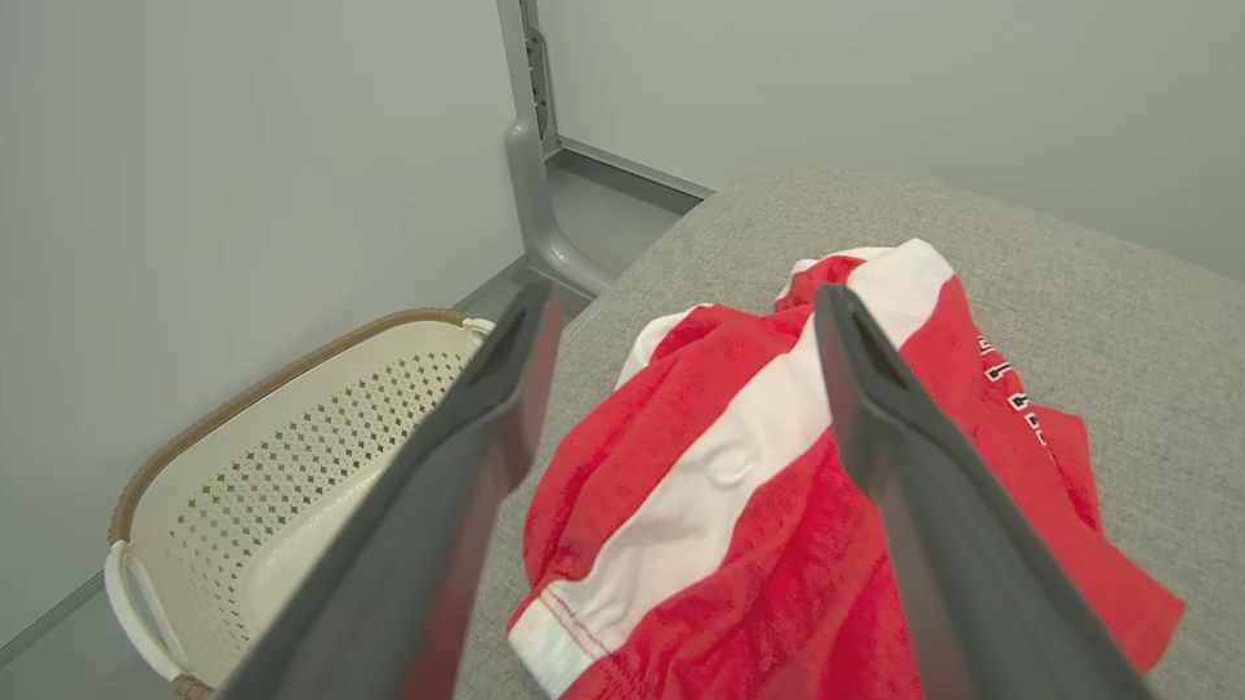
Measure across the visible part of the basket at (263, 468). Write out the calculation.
Actual span ≈ 29.5 cm
Edges: (132, 642), (374, 323)
Span in pixels = √((374 - 132)² + (642 - 323)²) = 400 px
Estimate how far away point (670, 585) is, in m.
0.173
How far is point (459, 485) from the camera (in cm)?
7.0
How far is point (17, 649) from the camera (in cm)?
48.0
